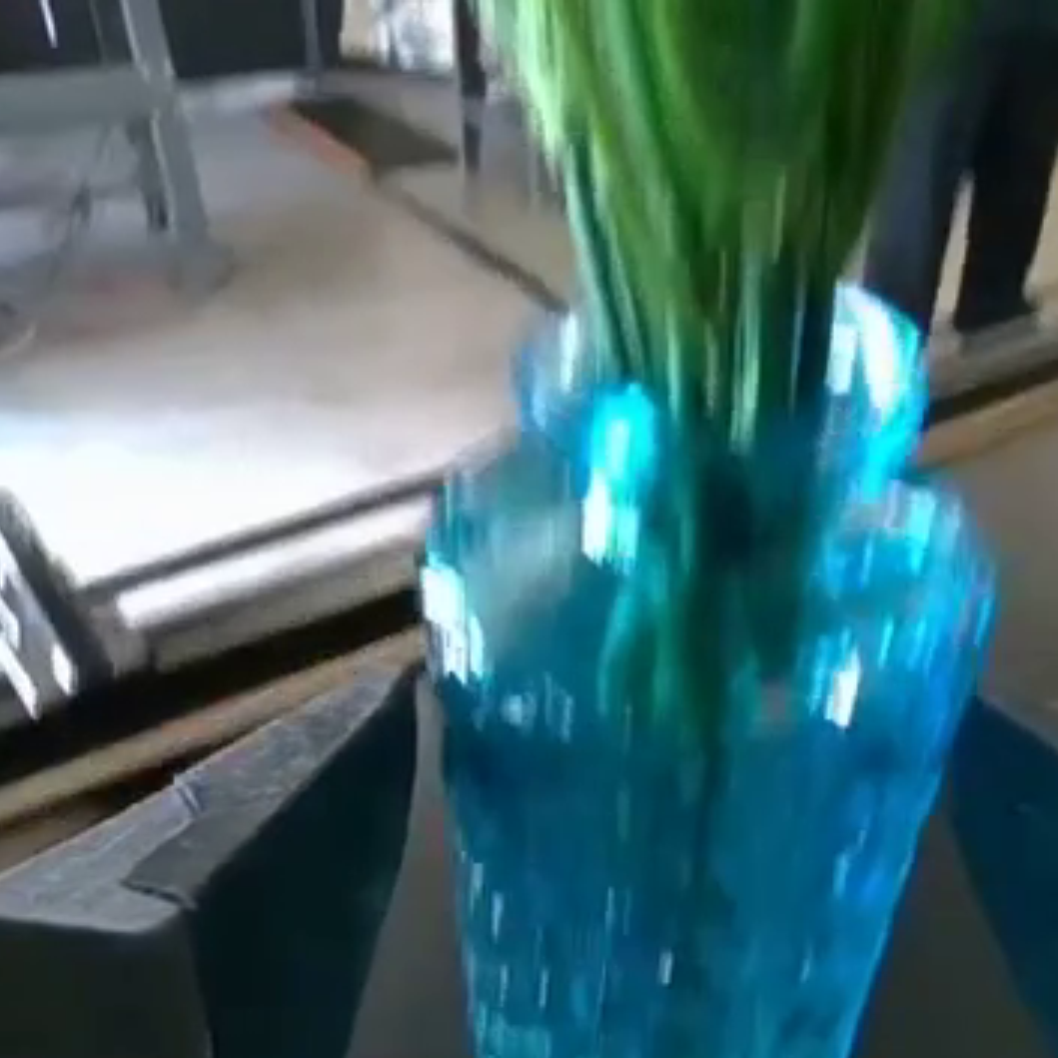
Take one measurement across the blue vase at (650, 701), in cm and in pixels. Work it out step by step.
Real size ≈ 5.0 cm
Edges: (443, 721), (977, 670)
Apparent size = √((977 − 443)² + (721 − 670)²) = 536 px
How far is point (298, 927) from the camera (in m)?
0.071
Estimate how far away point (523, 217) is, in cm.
326.4
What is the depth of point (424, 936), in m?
0.185
